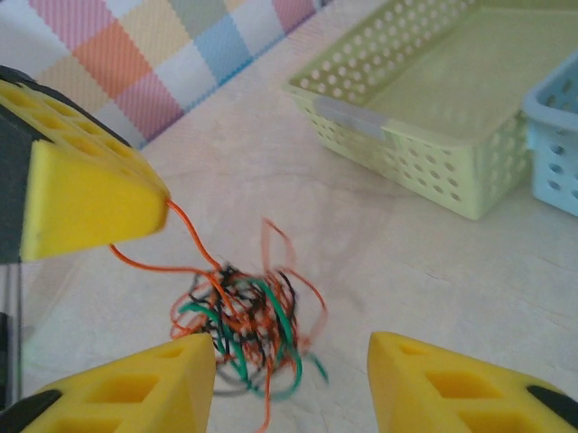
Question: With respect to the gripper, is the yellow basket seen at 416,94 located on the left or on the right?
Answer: Right

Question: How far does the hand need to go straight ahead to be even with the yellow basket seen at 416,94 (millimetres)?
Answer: 325 millimetres

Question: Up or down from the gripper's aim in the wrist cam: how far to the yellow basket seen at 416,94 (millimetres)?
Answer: 25 millimetres up

